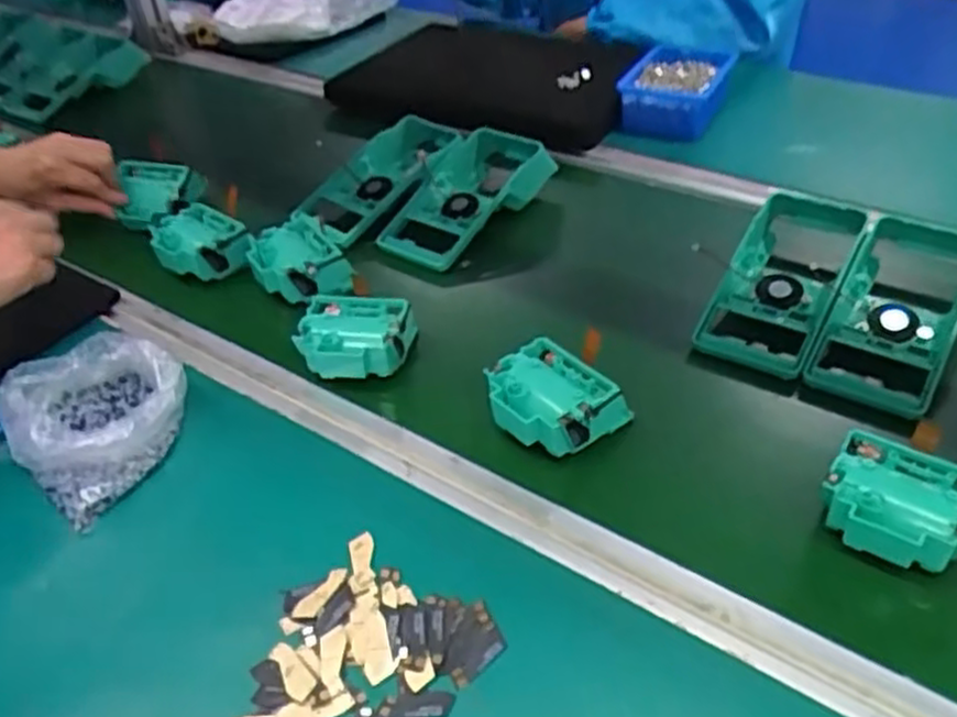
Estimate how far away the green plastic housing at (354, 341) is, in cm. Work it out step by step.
Endpoints: (291, 337), (416, 337)
Actual span ~ 9.2 cm
Span in the image = 416 - 291 = 125 px
Focal length ~ 820 px
Depth = focal length * actual span / span in the image = 820 * 9.2 / 125 = 60.4 cm
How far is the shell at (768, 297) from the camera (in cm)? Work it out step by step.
Endpoints: (820, 199), (743, 366)
Actual span ~ 14.3 cm
Span in the image = sqrt((820 - 743)**2 + (366 - 199)**2) = 184 px
Depth = focal length * actual span / span in the image = 820 * 14.3 / 184 = 63.7 cm
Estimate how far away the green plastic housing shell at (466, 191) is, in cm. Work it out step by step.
Endpoints: (391, 253), (530, 139)
Actual span ~ 17.0 cm
Span in the image = sqrt((530 - 391)**2 + (253 - 139)**2) = 180 px
Depth = focal length * actual span / span in the image = 820 * 17.0 / 180 = 77.4 cm
